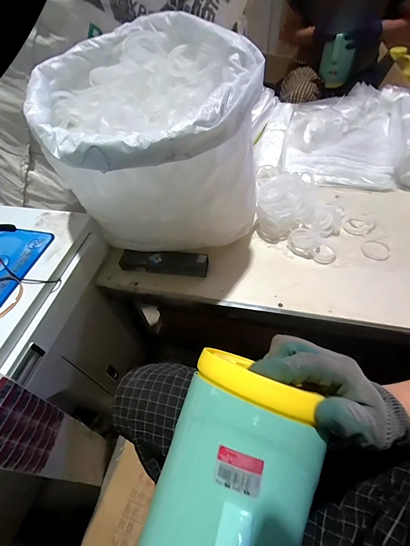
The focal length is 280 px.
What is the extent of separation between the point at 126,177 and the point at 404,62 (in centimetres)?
223.0

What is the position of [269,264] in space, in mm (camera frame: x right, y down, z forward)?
(149, -21, 636)

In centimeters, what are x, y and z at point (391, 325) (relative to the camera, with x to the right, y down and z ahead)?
(35.8, 10.1, 52.9)

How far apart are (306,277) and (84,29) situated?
2.430ft

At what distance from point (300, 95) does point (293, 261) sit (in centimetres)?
100.2

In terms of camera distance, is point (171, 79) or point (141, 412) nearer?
point (141, 412)

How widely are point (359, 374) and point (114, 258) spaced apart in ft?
1.787

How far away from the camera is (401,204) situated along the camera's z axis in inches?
30.62

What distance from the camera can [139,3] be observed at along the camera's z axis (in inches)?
24.36

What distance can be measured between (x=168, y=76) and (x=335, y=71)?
54.76 inches

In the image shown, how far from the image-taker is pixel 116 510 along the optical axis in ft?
2.338

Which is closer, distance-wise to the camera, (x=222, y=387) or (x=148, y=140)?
(x=222, y=387)

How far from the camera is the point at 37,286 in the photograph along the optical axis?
1.600ft

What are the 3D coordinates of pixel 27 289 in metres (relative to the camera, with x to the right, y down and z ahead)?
(-0.311, 0.029, 0.483)

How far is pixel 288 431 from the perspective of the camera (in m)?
0.210

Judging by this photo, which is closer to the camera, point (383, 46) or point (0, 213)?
point (0, 213)

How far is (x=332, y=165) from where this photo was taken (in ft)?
2.715

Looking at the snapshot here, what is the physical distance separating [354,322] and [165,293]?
387mm

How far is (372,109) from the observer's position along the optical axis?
1.040 meters

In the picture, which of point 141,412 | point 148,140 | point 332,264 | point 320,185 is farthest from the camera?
point 320,185

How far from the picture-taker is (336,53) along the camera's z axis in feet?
4.463

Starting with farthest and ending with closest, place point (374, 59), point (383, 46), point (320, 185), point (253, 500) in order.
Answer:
point (383, 46)
point (374, 59)
point (320, 185)
point (253, 500)

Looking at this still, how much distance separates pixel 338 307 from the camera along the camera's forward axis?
1.819ft
